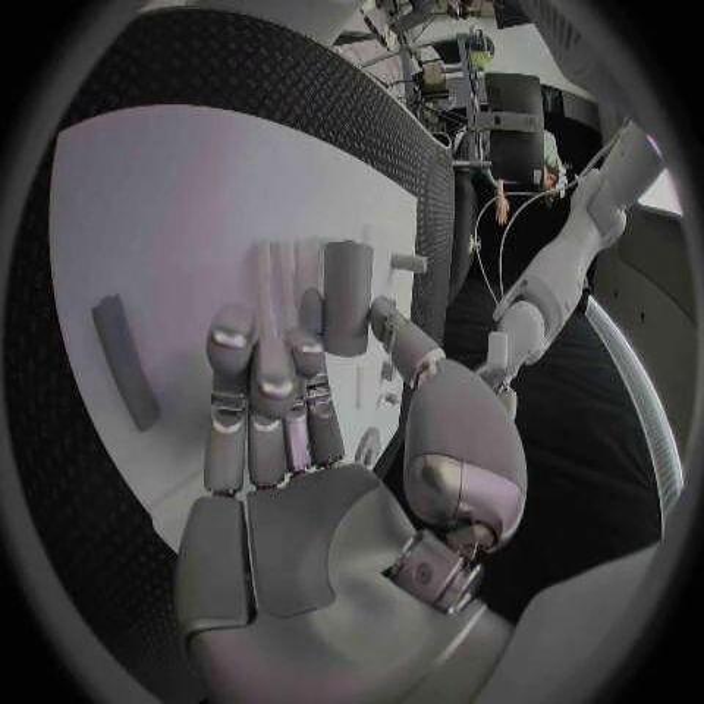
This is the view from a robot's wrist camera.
What distance is pixel (319, 201) from the camera at? Tell me briefly.
It's roughly 5.3 inches from the lens.
Compare pixel (380, 393) with pixel (396, 392): which one is closer to the camera? Tell me briefly.
Pixel (380, 393) is nearer the lens.
How far into the scene is pixel (260, 250), counting from the camera? Tell me briefly.
Roughly 4.2 inches.
Tell me the distance from the viewpoint to pixel (235, 188). Tell me briefly.
Roughly 3.4 inches from the viewpoint.
Which one is less deep in the scene, pixel (320, 232) or pixel (514, 338)? Tell me briefly.
Pixel (320, 232) is closest.
